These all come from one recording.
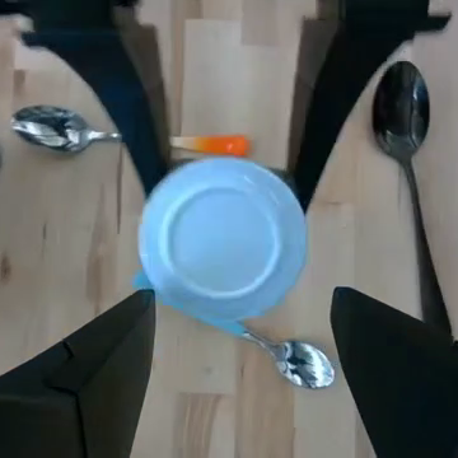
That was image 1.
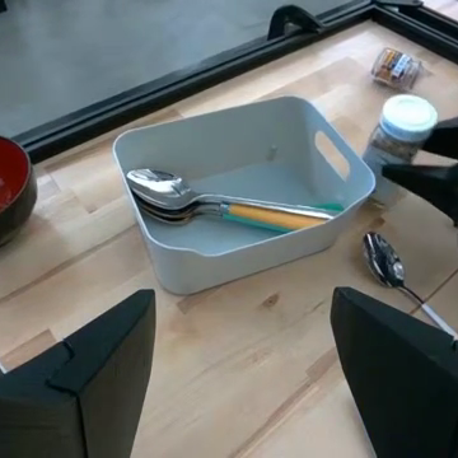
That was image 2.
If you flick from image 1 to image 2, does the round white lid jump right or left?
Right
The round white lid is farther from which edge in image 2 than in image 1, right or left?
Left
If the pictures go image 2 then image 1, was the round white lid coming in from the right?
Yes
